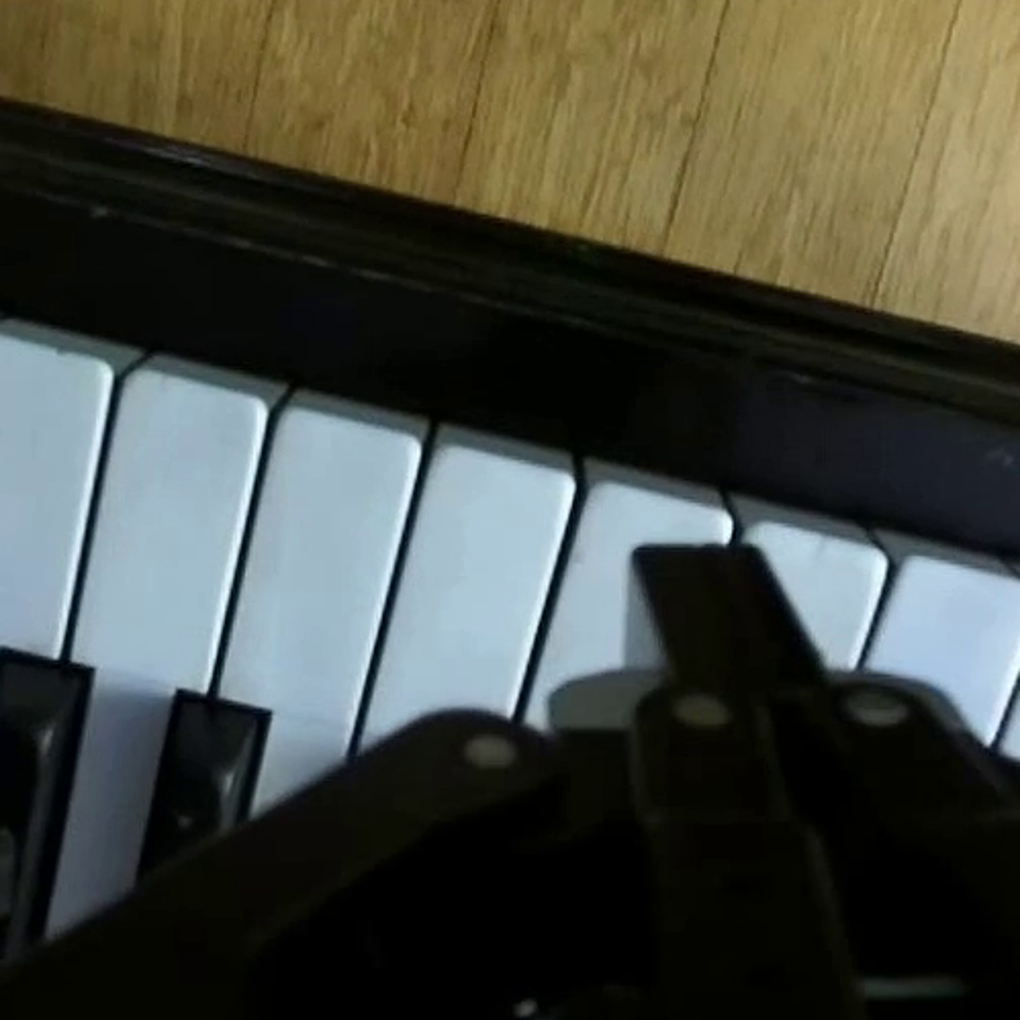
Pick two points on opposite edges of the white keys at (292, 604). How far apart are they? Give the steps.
True size ~ 2.2 cm
Edge pixels: (240, 593), (380, 624)
Size in pixels = sqrt((380 - 240)**2 + (624 - 593)**2) = 143 px
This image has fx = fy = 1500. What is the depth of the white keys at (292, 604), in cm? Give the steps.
Depth = focal length * true size / size in pixels = 1500 * 2.2 / 143 = 23.1 cm
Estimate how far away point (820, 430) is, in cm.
23.7
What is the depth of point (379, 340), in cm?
23.8
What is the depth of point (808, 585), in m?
0.22
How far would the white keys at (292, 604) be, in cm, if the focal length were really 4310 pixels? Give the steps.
Depth = focal length * true size / size in pixels = 4310 * 2.2 / 143 = 66.3 cm
